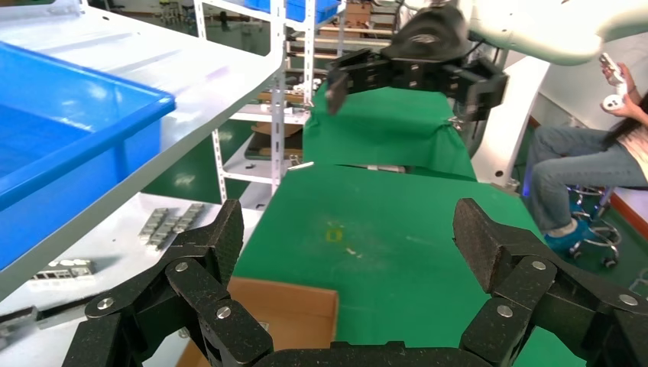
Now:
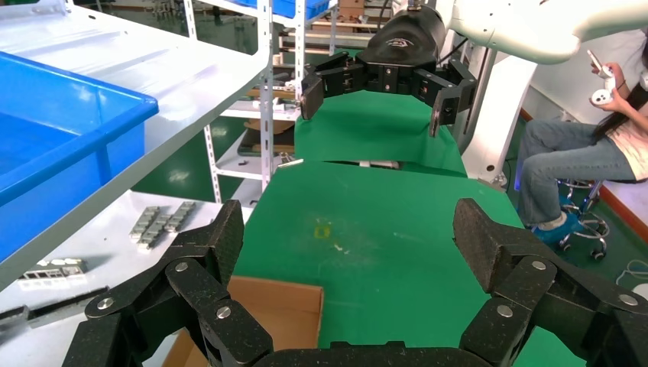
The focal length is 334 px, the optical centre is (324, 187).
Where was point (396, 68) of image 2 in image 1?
[423, 64]
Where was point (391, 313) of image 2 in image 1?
[406, 319]
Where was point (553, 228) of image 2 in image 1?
[563, 235]
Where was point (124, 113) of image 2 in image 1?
[142, 109]
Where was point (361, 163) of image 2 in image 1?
[370, 167]
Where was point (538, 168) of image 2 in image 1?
[548, 174]
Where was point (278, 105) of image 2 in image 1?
[287, 109]
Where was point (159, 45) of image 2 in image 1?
[171, 46]
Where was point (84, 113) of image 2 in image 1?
[99, 110]
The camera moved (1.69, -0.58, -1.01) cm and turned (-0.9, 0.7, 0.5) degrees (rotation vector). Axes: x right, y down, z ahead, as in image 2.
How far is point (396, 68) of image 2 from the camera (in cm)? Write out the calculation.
Match in image 1: (423, 64)
Lens distortion: small
Without the rotation = (423, 64) rotated by (0.9, -0.7, -0.5) degrees = (418, 58)
Parallax in x = 418 - 396 = 22 px
Pixels from centre = 418 - 324 = 94 px
Depth = (focal length * move right - pixels from centre * move ahead) / parallax = (334 * 1.69 - 94 * (-1.01)) / 22 = (564.46 - (-94.94)) / 22 = 659.4 / 22 = 30.0 cm
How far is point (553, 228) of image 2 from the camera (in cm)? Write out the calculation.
Match in image 1: (563, 235)
Lens distortion: small
Without the rotation = (563, 235) rotated by (0.9, -0.7, -0.5) degrees = (557, 227)
Parallax in x = 557 - 553 = 4 px, too small to triangulate
Depth by eye ~ 185.6 cm
